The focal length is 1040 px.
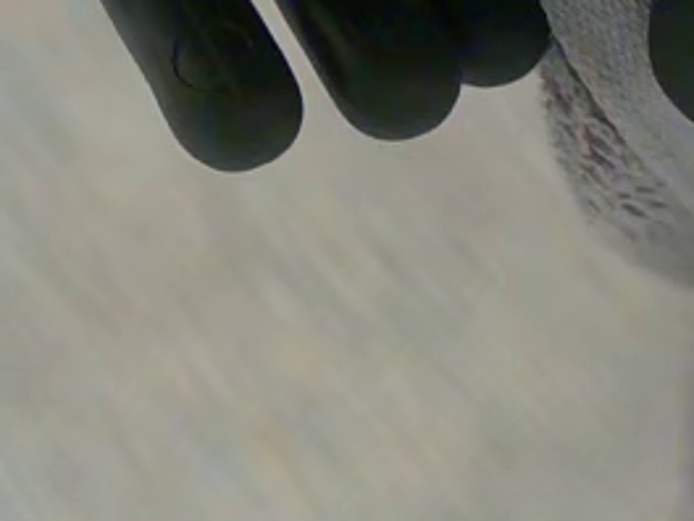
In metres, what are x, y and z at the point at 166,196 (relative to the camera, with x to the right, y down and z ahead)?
(-0.093, -0.035, 0.562)

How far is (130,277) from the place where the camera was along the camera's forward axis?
0.56 m

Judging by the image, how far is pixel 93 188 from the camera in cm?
56.1

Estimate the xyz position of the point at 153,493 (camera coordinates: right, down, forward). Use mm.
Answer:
(-95, 116, 558)

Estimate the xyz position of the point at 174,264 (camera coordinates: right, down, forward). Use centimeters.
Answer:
(-8.8, 0.1, 56.1)

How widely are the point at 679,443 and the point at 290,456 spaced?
213mm

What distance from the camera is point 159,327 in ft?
1.84

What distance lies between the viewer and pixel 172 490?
55.8 cm

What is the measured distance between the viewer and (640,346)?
57.0 centimetres

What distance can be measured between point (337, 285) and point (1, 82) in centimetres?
20.3

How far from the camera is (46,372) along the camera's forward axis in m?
0.56

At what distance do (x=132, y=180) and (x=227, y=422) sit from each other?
135 mm

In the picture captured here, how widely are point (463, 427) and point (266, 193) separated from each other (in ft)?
0.54

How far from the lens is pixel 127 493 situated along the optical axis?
0.56 metres

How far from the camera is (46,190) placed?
560 millimetres

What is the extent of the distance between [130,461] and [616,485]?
25.6 cm

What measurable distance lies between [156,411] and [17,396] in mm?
68

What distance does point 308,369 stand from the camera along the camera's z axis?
0.56 m
